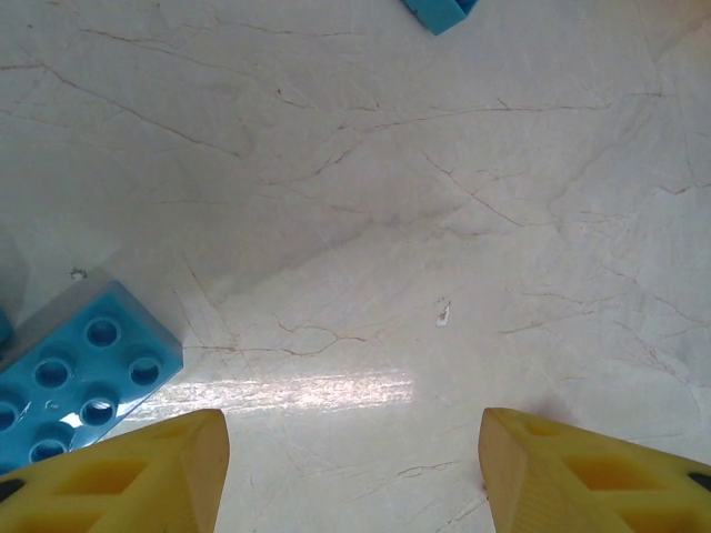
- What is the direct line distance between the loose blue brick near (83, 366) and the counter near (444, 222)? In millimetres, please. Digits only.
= 137
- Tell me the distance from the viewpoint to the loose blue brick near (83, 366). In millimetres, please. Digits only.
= 120
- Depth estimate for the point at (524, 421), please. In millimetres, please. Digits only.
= 81
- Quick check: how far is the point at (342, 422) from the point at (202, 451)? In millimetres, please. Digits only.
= 105
